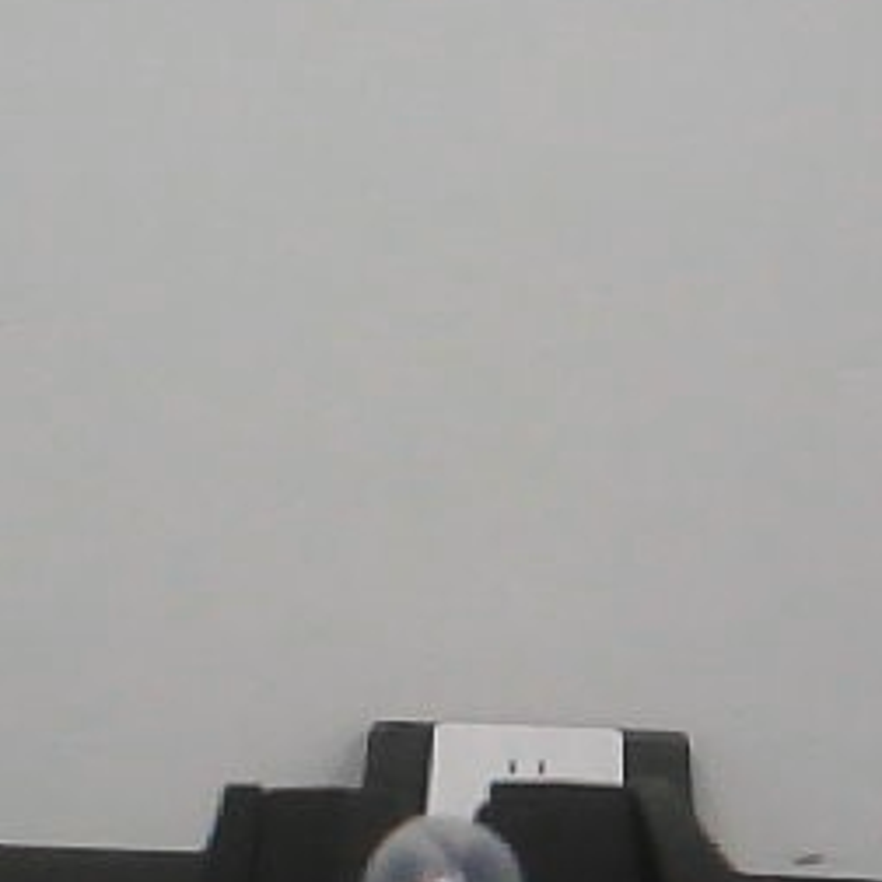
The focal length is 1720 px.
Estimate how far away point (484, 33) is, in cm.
75.2
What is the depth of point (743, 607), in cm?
78.9
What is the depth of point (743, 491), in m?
0.778
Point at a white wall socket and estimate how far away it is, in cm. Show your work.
Pixel: (470, 754)
Endpoints: (432, 771), (621, 771)
Apparent size = 621 − 432 = 189 px
Actual size ≈ 8.5 cm
Distance from the camera = focal length × actual size / apparent size = 1720 × 8.5 / 189 = 77.4 cm
